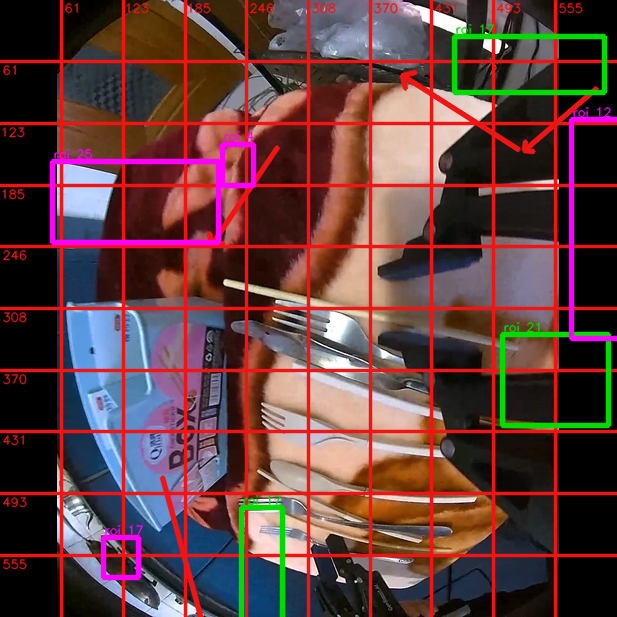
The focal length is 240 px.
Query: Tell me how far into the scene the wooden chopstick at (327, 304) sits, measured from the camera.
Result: about 13.6 centimetres
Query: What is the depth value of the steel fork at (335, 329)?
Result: about 13.6 centimetres
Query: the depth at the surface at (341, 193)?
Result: about 12.9 centimetres
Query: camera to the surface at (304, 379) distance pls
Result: about 14.7 centimetres
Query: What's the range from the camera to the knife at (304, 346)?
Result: about 14.0 centimetres
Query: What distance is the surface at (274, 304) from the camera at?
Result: about 14.7 centimetres
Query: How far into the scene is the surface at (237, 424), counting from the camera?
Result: about 17.0 centimetres
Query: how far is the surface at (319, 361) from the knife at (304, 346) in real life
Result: about 1.3 centimetres
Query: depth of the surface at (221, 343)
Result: about 16.6 centimetres
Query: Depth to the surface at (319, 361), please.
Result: about 13.9 centimetres
